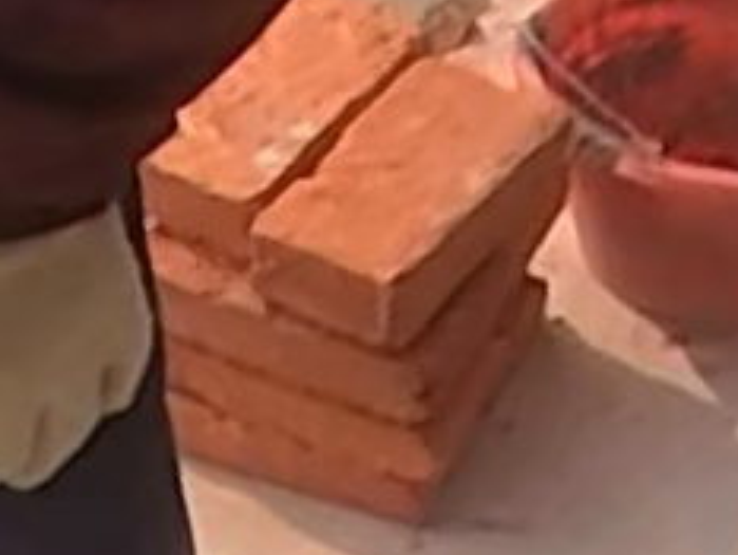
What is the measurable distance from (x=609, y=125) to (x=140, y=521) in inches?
22.16

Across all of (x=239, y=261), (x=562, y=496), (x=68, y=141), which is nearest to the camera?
(x=68, y=141)

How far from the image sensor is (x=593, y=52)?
1.34 meters

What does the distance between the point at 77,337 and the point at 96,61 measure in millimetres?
128

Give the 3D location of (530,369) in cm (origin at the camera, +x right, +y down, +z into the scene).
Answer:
(10.5, 6.0, 129.4)

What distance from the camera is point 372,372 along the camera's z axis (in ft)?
3.65

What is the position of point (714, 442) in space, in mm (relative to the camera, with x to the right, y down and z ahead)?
(219, 105, 1256)

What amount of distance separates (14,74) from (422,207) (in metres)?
0.56

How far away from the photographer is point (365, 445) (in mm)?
1146

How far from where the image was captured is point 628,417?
4.188 ft

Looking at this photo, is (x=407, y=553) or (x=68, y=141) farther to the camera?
(x=407, y=553)

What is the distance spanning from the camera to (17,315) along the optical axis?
0.61 metres

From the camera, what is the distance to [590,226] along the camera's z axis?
133.2 centimetres

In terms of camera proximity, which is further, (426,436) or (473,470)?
(473,470)

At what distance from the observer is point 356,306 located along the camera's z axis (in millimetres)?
1066

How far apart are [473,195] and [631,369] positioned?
25.2 cm

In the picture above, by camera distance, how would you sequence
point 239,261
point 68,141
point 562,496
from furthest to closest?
1. point 562,496
2. point 239,261
3. point 68,141

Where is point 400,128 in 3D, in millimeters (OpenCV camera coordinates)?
(18, -85, 1145)

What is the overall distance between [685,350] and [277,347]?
305 millimetres

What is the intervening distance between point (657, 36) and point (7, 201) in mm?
870

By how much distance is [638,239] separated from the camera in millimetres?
1320

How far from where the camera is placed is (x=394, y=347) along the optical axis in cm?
108.0
